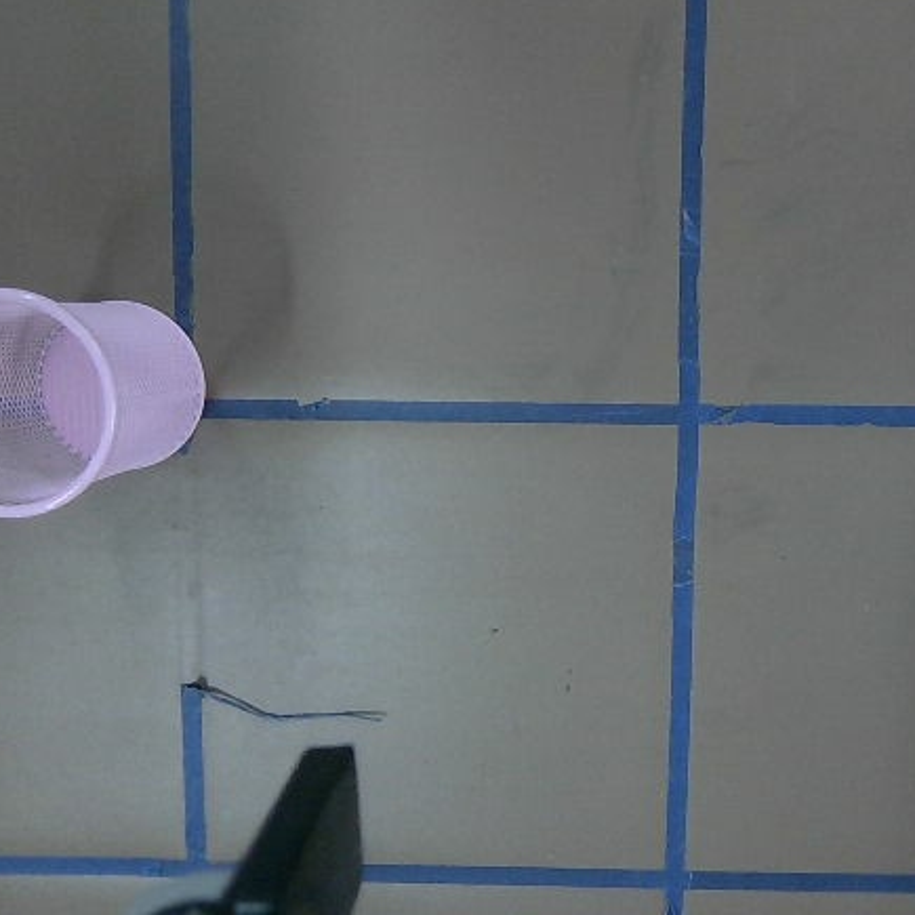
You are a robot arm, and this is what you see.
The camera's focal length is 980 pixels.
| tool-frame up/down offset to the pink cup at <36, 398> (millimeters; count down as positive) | -29 |
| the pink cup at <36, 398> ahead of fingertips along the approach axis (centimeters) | 32 |
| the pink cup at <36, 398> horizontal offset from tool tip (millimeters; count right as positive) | -273 |
